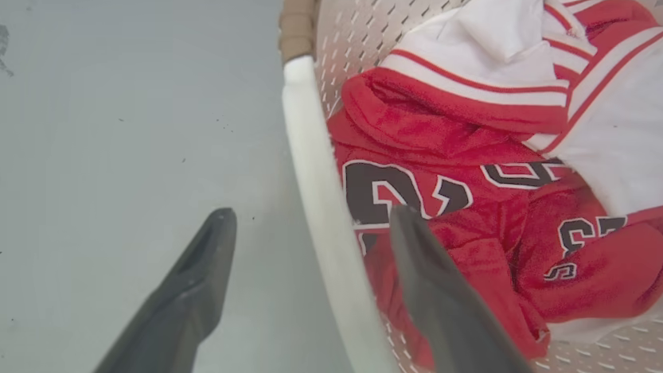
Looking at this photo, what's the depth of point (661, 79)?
The depth is 240 millimeters.
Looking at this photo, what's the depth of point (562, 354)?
The depth is 225 millimeters.
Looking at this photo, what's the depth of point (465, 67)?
The depth is 234 millimeters.
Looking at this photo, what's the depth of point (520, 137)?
The depth is 239 millimeters.
